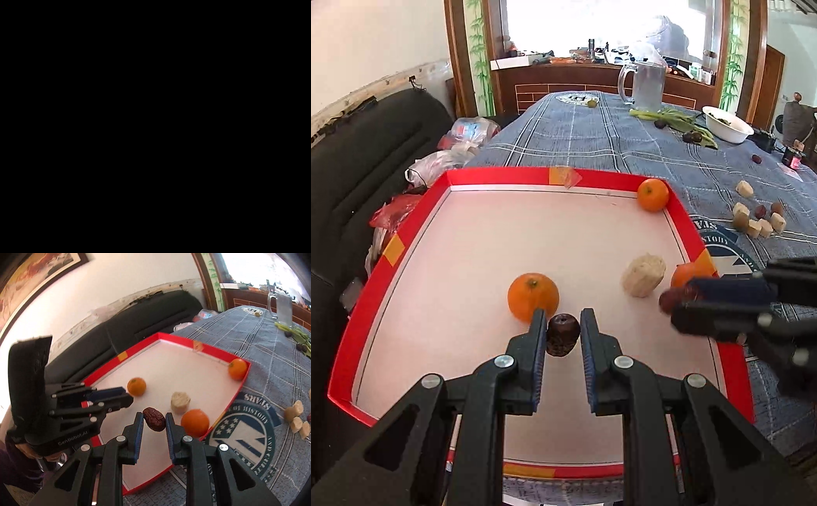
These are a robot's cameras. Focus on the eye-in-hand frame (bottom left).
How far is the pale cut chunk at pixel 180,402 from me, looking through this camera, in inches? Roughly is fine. Estimated at 6 inches.
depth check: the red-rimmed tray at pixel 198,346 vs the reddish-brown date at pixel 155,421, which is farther The red-rimmed tray sits farther back.
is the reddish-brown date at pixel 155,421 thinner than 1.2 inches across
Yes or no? yes
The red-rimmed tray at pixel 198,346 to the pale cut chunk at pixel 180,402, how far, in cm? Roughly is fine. Around 15 centimetres.
